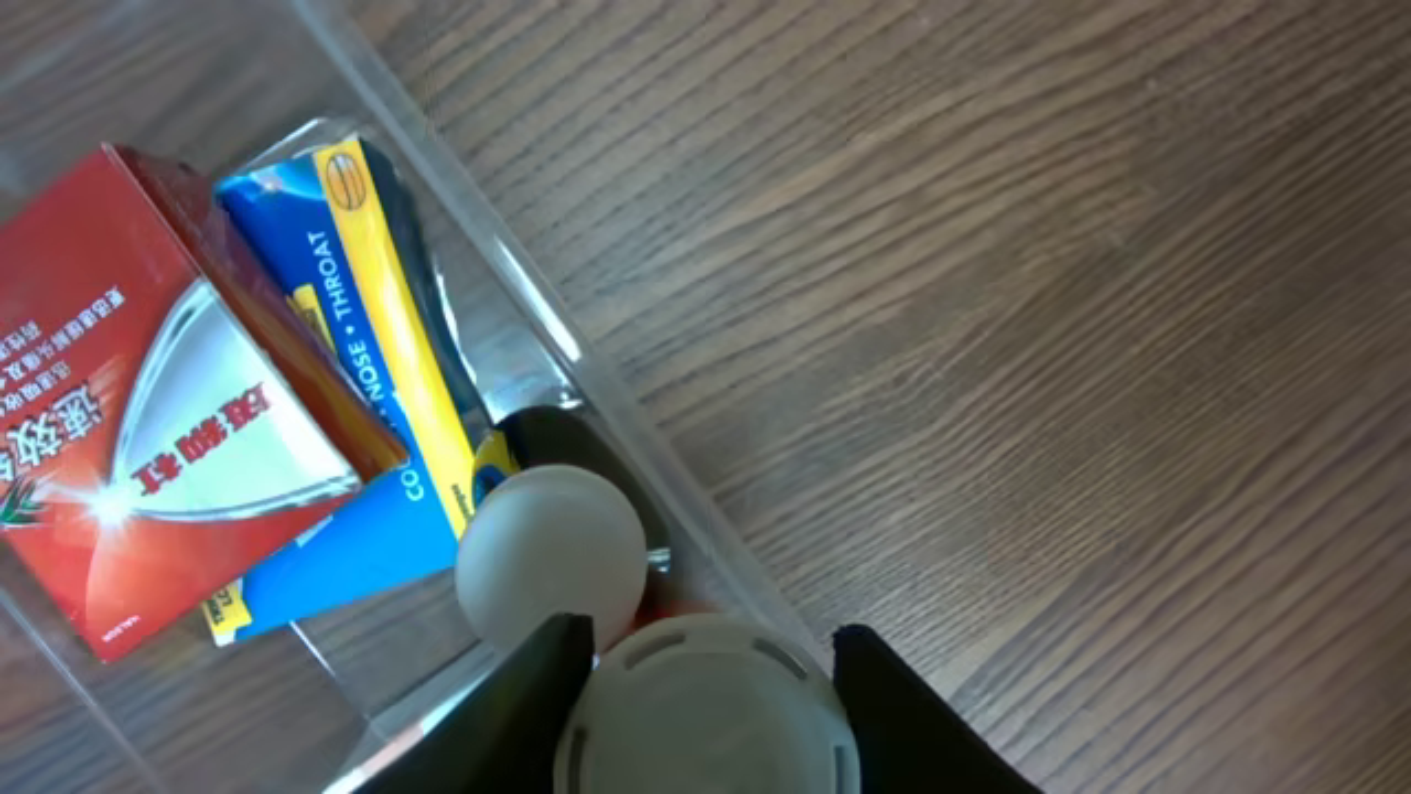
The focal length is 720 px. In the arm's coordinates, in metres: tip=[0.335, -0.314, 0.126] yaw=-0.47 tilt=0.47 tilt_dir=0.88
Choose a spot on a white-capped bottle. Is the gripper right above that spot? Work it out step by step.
White-capped bottle: pixel (693, 684)
Spot straight below the gripper: (701, 652)
Gap right in the picture ≈ -0.004 m
Gap up in the picture ≈ 0.005 m, ignoring height (the point only appears below the landing spot because of the viewpoint)
Picture right, in the arm's axes = (cos(yaw), sin(yaw)) = (cos(-0.47), sin(-0.47)) = (0.892, -0.453)
Picture up, in the arm's axes = (-sin(yaw), cos(yaw)) = (0.453, 0.892)
Move = gap right × picture right + gap up × picture up = -0.004 × (0.892, -0.453) + 0.005 × (0.453, 0.892) = (-0.001, 0.006) m
Goal = tip + move = (0.335, -0.314) + (-0.001, 0.006) = (0.334, -0.308) m
Distance to move = √((-0.001)² + 0.006²) = 0.006 m
Lined up (within 0.02 m)? 0.006 < 0.02, so yes
